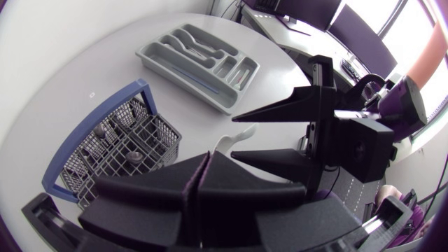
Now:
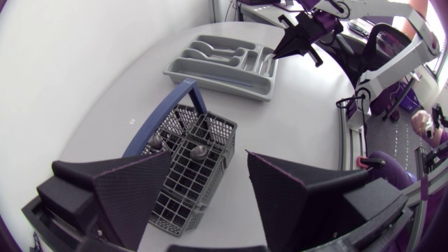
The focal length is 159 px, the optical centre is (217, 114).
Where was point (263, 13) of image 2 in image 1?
[262, 22]
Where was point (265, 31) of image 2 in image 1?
[256, 41]
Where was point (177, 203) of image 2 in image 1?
hidden
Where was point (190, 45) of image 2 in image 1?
[173, 32]
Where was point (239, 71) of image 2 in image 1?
[209, 75]
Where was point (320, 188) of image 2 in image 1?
on the gripper
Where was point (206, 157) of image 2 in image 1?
[141, 161]
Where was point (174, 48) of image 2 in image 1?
[157, 30]
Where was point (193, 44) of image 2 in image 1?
[177, 31]
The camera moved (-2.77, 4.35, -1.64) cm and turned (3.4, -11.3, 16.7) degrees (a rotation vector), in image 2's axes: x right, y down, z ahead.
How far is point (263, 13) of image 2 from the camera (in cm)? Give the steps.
Same point in image 1: (262, 22)
Lens distortion: too large to triangulate
Estimated depth ~ 94.5 cm
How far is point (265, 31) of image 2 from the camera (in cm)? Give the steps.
Same point in image 1: (256, 41)
Lens distortion: too large to triangulate
Estimated depth ~ 74.5 cm
